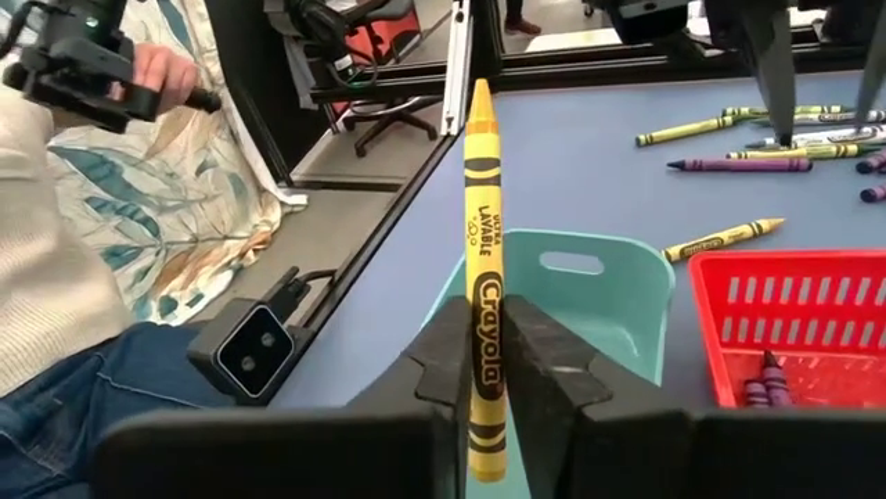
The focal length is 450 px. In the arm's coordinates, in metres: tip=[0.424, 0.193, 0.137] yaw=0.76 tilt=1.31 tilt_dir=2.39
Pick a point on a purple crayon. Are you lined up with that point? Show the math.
Purple crayon: at (798, 165)
Where the gripper would land, going straight down: (486, 326)
Offset right in the image ~ 0.222 m
Offset up in the image ~ 0.214 m
Image right, in the arm's axes = (cos(yaw), sin(yaw)) = (cos(0.76), sin(0.76)) = (0.725, 0.689)
Image up, in the arm's axes = (-sin(yaw), cos(yaw)) = (-0.689, 0.725)
Move = offset right * image right + offset up * image up = 0.222 * (0.725, 0.689) + 0.214 * (-0.689, 0.725) = (0.014, 0.308) m
New position = tip + move = (0.424, 0.193) + (0.014, 0.308) = (0.438, 0.501) m
Distance to move = sqrt(0.014**2 + 0.308**2) = 0.308 m
Lined up (within 0.02 m)? 0.308 >= 0.02, so no
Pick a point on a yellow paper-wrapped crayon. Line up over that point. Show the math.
Yellow paper-wrapped crayon: at (715, 124)
Where the gripper would land, going straight down: (486, 326)
Offset right in the image ~ 0.201 m
Offset up in the image ~ 0.292 m
Image right, in the arm's axes = (cos(yaw), sin(yaw)) = (cos(0.76), sin(0.76)) = (0.725, 0.689)
Image up, in the arm's axes = (-sin(yaw), cos(yaw)) = (-0.689, 0.725)
Move = offset right * image right + offset up * image up = 0.201 * (0.725, 0.689) + 0.292 * (-0.689, 0.725) = (-0.055, 0.350) m
New position = tip + move = (0.424, 0.193) + (-0.055, 0.350) = (0.369, 0.543) m
Distance to move = sqrt((-0.055)**2 + 0.350**2) = 0.354 m
Already lined up (within 0.02 m)? 0.354 >= 0.02, so no
